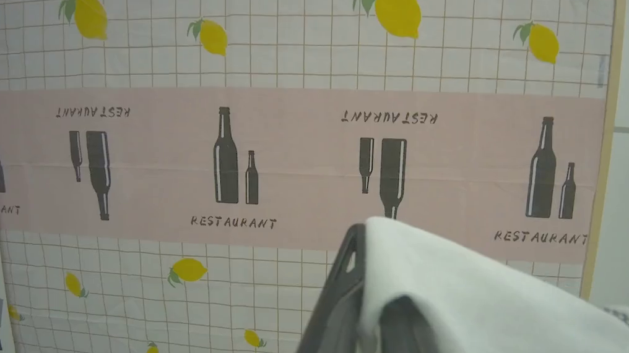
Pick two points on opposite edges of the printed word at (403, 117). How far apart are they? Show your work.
Physical span: about 17.1 cm
Edges: (343, 116), (437, 118)
Span in the image = sqrt((437 - 343)^2 + (118 - 116)^2) = 94 px
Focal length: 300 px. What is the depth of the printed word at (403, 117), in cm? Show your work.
Depth = focal length * physical span / span in the image = 300 * 17.1 / 94 = 54.6 cm
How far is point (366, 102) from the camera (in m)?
0.552
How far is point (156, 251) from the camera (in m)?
0.622
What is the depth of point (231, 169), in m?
0.585
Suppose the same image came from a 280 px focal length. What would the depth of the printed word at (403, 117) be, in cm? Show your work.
Depth = focal length * physical span / span in the image = 280 * 17.1 / 94 = 50.9 cm
